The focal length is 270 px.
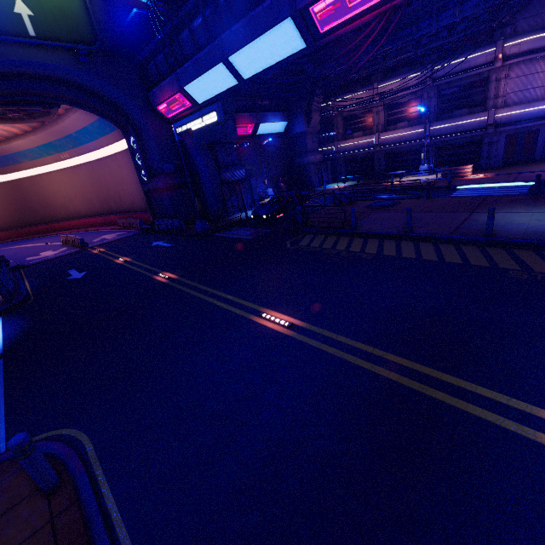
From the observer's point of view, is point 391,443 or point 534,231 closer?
point 391,443

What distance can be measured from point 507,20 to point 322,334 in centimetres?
2730

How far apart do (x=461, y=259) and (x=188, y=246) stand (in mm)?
14633

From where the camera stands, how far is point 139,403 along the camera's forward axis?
573 cm

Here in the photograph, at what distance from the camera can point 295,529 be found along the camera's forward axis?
335cm

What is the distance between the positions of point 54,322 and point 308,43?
15686mm

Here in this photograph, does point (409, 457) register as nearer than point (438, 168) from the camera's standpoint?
Yes

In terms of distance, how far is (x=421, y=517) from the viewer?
3.25 m

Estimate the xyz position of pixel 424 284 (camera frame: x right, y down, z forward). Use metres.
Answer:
(4.56, 0.37, 8.18)

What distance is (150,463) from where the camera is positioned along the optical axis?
14.6ft

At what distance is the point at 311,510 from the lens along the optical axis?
3494 millimetres

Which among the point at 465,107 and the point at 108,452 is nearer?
the point at 108,452

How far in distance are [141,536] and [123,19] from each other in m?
28.2

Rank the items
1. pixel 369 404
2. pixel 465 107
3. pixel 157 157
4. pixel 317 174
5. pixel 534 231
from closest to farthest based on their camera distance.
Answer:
pixel 369 404 → pixel 534 231 → pixel 157 157 → pixel 465 107 → pixel 317 174

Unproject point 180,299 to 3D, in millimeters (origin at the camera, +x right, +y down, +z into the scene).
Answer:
(-3478, 1010, 10258)

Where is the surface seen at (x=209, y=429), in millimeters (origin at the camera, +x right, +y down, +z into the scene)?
(-1130, 2797, 4852)

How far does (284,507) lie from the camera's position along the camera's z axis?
3.57 meters

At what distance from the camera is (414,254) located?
34.1 feet

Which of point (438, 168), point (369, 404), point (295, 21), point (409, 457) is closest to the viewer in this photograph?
point (409, 457)

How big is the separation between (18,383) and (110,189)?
31.0m

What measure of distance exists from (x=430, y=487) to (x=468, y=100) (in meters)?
31.2

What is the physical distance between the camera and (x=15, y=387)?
6945 millimetres

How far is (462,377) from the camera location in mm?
4945
